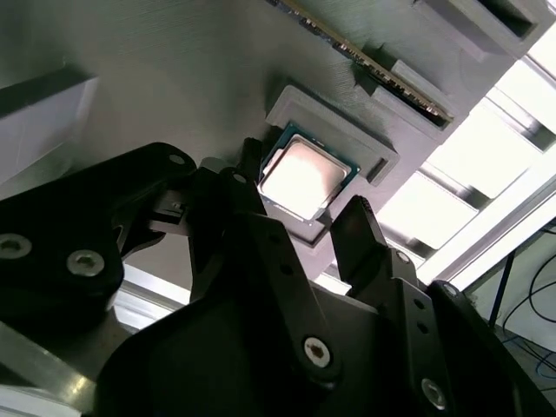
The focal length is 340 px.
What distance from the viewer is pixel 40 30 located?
0.437 feet

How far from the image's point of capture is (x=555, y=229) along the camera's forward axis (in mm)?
1012

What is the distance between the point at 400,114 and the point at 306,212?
5.9 cm

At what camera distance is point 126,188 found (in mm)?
87

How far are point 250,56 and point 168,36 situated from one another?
1.28 inches

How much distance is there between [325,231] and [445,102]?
77mm

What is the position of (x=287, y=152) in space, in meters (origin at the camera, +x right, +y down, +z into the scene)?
(0.004, -0.023, 0.144)

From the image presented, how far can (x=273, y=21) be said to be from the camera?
5.11 inches

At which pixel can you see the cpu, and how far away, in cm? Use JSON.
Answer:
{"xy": [305, 178], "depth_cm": 15.0}

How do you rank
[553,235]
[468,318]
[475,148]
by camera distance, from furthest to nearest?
[553,235] → [475,148] → [468,318]

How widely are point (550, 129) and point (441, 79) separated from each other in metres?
0.064

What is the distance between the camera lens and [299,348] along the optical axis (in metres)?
0.062

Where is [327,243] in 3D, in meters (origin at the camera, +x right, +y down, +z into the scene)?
(0.027, 0.020, 0.185)

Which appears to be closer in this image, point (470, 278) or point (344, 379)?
point (344, 379)

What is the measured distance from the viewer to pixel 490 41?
0.114 meters

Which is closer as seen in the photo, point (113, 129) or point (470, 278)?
point (113, 129)

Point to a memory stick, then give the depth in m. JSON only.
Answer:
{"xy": [382, 74], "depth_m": 0.116}

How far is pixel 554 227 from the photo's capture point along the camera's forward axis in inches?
39.62

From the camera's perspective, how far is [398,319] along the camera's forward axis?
0.085 meters
